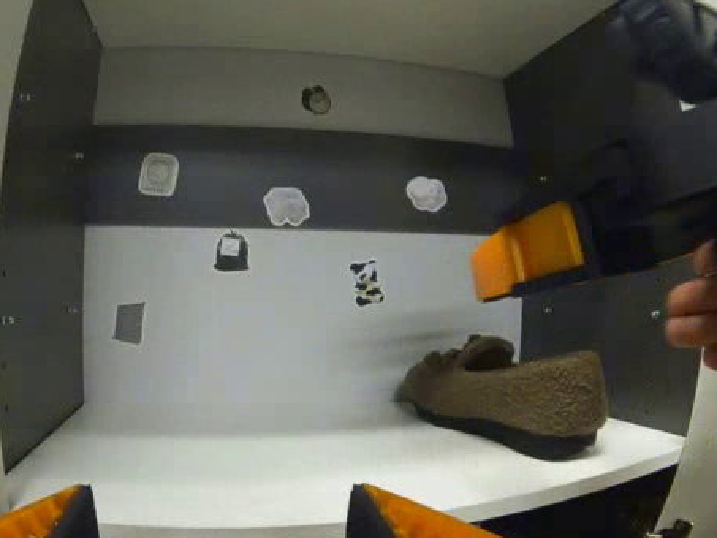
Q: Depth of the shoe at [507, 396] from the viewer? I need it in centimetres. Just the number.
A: 38.2
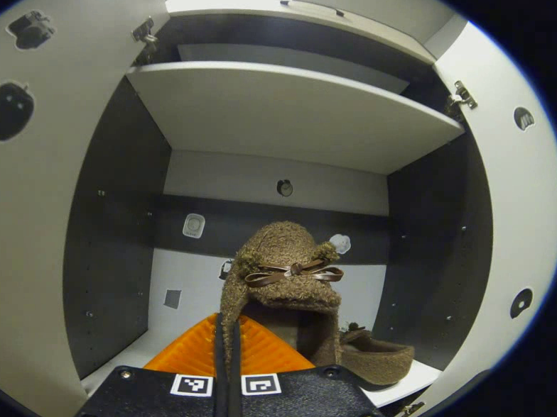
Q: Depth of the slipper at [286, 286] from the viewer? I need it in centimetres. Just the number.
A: 13.0
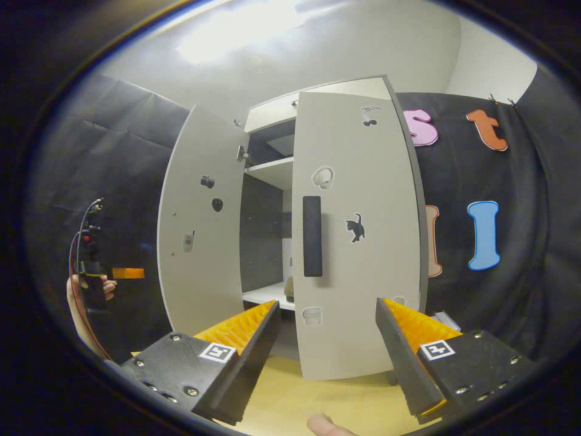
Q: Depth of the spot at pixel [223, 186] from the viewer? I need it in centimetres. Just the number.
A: 55.0
